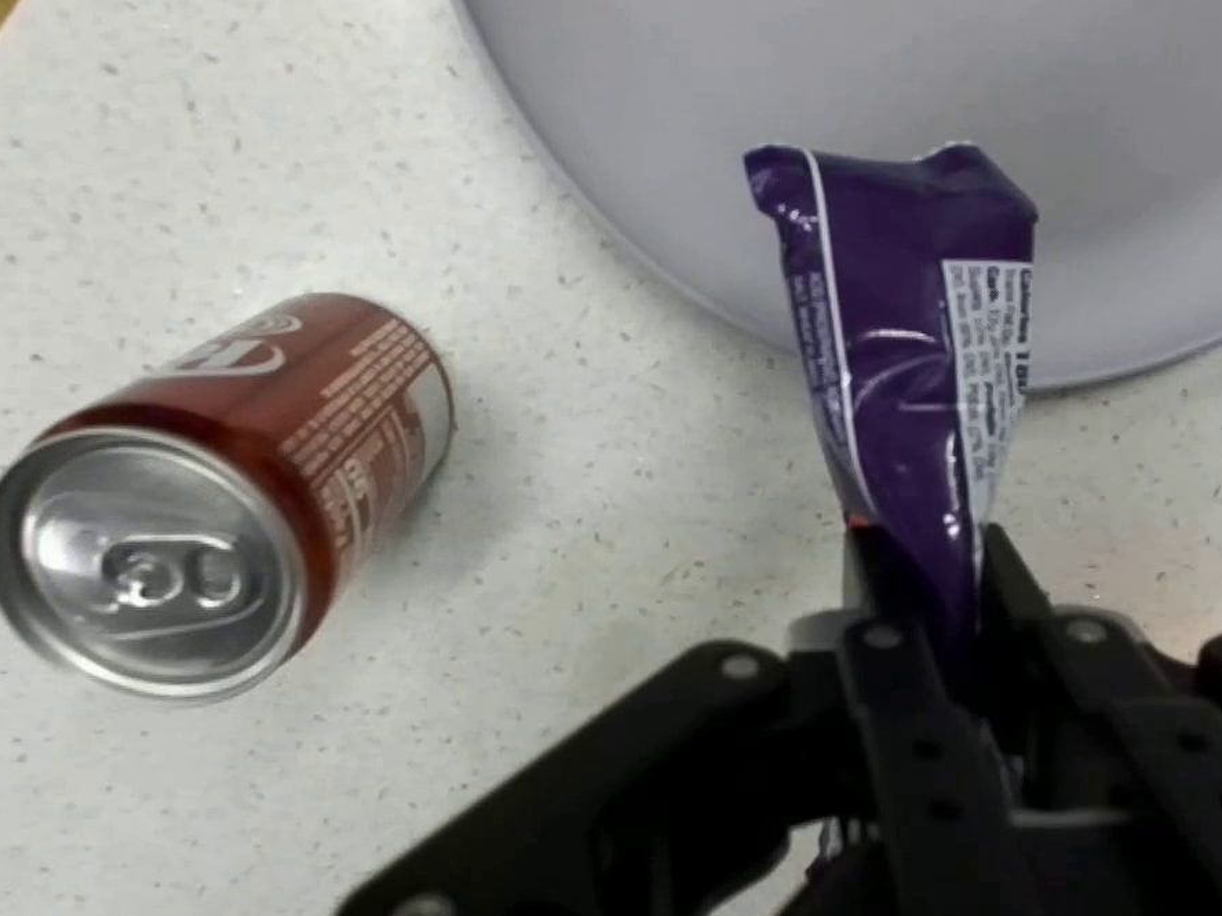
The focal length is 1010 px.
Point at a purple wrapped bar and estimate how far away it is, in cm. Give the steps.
Location: (896, 318)
Opposite edges: (814, 411), (1028, 351)
Apparent size = sqrt((1028 - 814)^2 + (411 - 351)^2) = 222 px
Actual size ≈ 3.3 cm
Distance = focal length * actual size / apparent size = 1010 * 3.3 / 222 = 15.0 cm
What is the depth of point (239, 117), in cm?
24.2
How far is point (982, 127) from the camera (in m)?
0.243
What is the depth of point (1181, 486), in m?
0.284
